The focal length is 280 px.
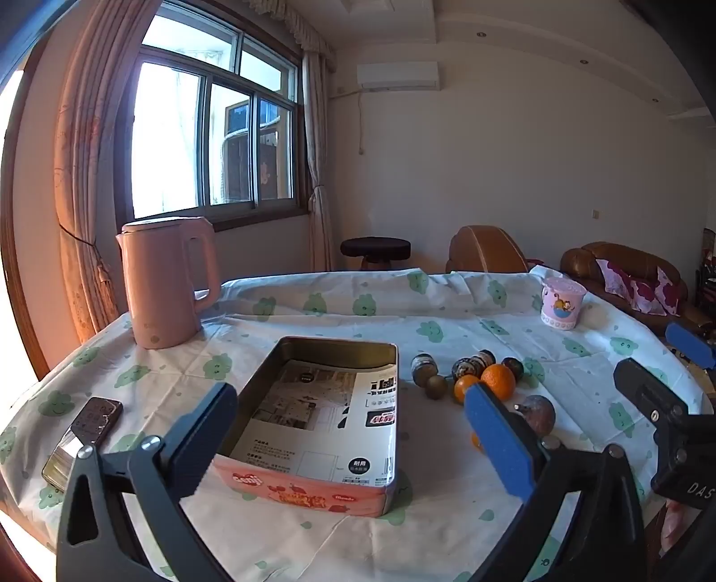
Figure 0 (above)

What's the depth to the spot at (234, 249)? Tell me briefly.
I'd estimate 155.3 cm.

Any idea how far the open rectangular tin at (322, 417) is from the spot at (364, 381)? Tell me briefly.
It comes to 7.6 cm.

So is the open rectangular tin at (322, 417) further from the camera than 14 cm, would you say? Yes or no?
Yes.

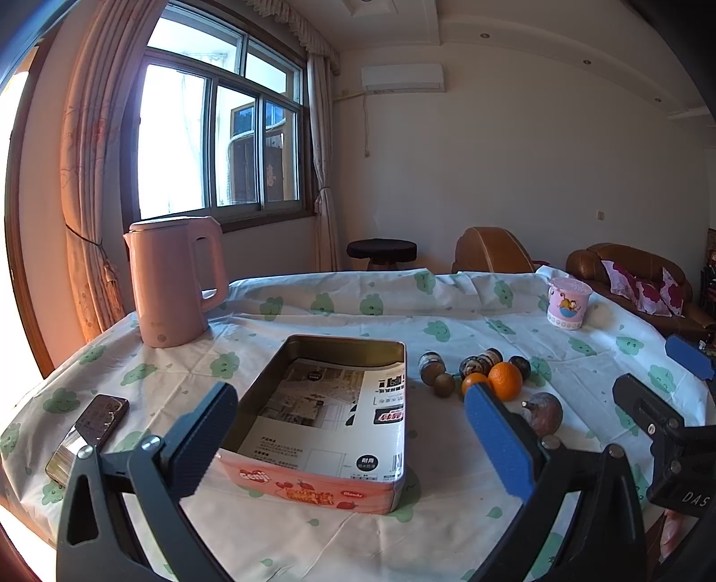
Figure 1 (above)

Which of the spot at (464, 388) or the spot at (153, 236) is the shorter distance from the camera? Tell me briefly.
The spot at (464, 388) sits closer.

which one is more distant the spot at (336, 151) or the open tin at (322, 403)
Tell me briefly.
The spot at (336, 151), it's more distant.

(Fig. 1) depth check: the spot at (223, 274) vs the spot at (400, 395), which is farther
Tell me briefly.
The spot at (223, 274) lies farther out.

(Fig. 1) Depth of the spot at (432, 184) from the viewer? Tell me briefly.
The camera is 230.6 cm from the spot at (432, 184).

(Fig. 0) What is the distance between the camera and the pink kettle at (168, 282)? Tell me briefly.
That's 38.6 cm.

